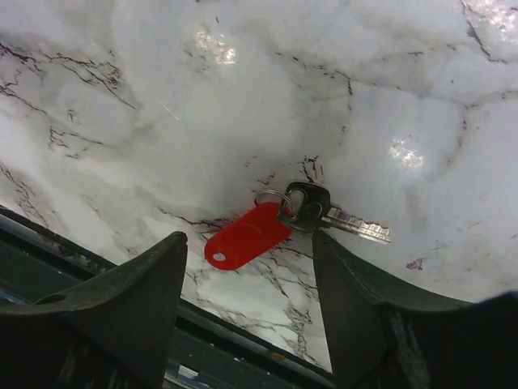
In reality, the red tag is 2.0 centimetres wide.
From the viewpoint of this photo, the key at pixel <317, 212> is 14.0 centimetres away.
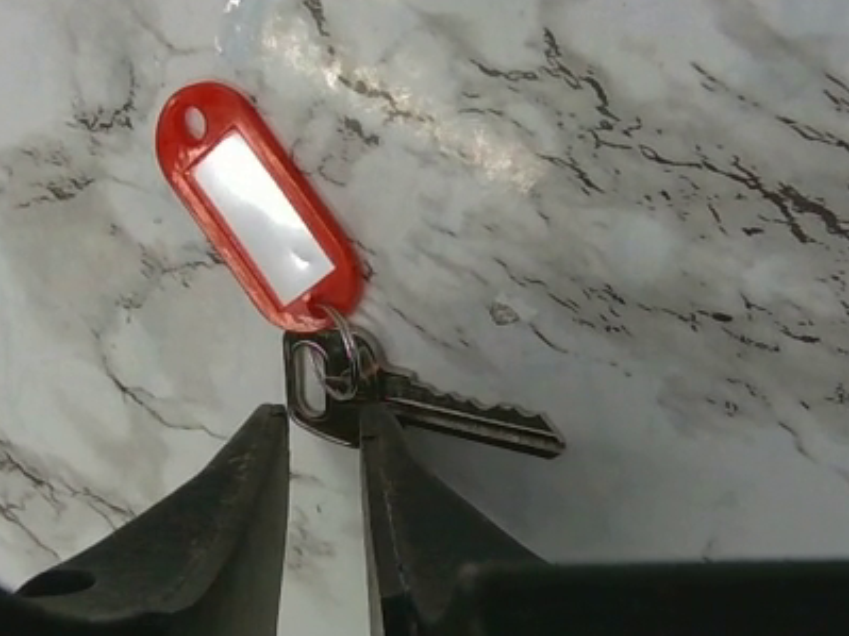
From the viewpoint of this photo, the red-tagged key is 14.8 centimetres away.
